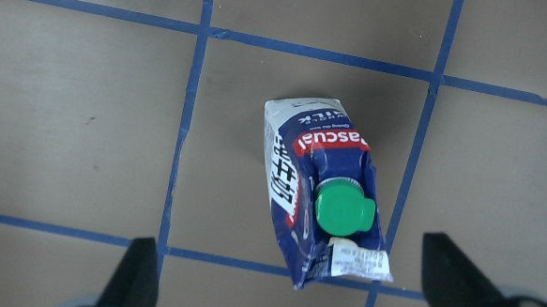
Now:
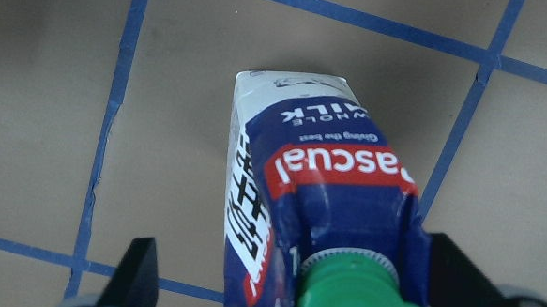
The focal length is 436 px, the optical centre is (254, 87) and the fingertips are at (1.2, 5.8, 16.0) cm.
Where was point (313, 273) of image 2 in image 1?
[321, 189]
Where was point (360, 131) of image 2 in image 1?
[340, 123]
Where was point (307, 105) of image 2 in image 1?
[312, 114]
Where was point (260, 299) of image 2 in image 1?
[296, 221]
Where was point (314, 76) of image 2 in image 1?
[316, 99]
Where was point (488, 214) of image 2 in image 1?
[451, 188]
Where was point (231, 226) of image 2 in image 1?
[274, 191]
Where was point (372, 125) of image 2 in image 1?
[346, 120]
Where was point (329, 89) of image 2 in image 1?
[325, 105]
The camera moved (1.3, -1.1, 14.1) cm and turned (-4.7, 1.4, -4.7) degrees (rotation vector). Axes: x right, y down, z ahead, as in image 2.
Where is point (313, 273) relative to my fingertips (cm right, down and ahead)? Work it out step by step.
Match in image 1: (321, 189)
Lens distortion: small
With the camera's turn undone = (321, 189) rotated by (4.7, -1.4, 4.7) degrees = (302, 156)
Disparity in y = 156 − 273 = -117 px
Pixels from centre = 156 − 87 = 69 px
Depth = (focal length × move down − pixels from centre × move ahead) / disparity = (436 × (-1.1) − 69 × 14.1) / (-117) = (-479.6 − 972.9) / (-117) = -1452.5 / (-117) = 12.4 cm
Right of the camera = (x − centre x) × depth / focal length = (313 − 254) × 12.4 / 436 = 1.7 cm
Down from the camera = (y − centre y) × depth / focal length = (273 − 87) × 12.4 / 436 = 5.3 cm
From the fingertips = (right, down, depth) − fingertips = (1.7, 5.3, 12.4) − (1.2, 5.8, 16.0) = (0.5, -0.5, -3.6) cm
If I closed now, would that point be between the fingertips? maybe
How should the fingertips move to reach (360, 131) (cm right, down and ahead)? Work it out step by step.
Match in image 1: (340, 123)
Lens distortion: small
With the camera's turn undone = (340, 123) rotated by (4.7, -1.4, 4.7) degrees = (327, 94)
Disparity in y = 94 − 131 = -37 px
Pixels from centre = 94 − 87 = 7 px
Depth = (focal length × move down − pixels from centre × move ahead) / disparity = (436 × (-1.1) − 7 × 14.1) / (-37) = (-479.6 − 98.7) / (-37) = -578.3 / (-37) = 15.6 cm
Right of the camera = (x − centre x) × depth / focal length = (360 − 254) × 15.6 / 436 = 3.8 cm
Down from the camera = (y − centre y) × depth / focal length = (131 − 87) × 15.6 / 436 = 1.6 cm
From the fingertips = (right, down, depth) − fingertips = (3.8, 1.6, 15.6) − (1.2, 5.8, 16.0) = (2.6, -4.2, -0.4) cm
If I closed now, would that point be between the fingertips? no
